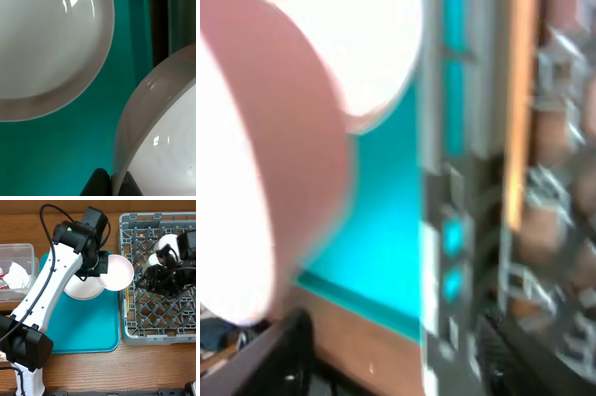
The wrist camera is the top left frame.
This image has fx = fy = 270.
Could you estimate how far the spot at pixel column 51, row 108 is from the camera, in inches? About 10.1 inches from the camera.
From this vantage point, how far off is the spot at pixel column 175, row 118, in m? 0.112 meters.
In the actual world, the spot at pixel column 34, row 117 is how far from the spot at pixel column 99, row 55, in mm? 84 millimeters
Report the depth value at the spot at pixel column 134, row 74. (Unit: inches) Close to 10.8 inches.
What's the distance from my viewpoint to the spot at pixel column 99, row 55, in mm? Around 247 millimeters.
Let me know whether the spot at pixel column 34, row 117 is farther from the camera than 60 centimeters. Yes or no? No
